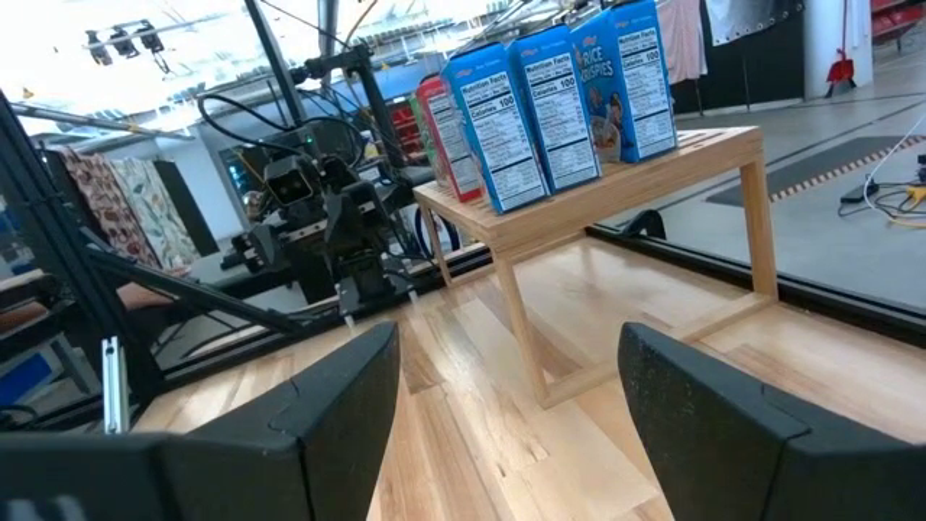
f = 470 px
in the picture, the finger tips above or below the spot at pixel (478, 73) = Below.
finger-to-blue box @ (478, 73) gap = 288 millimeters.
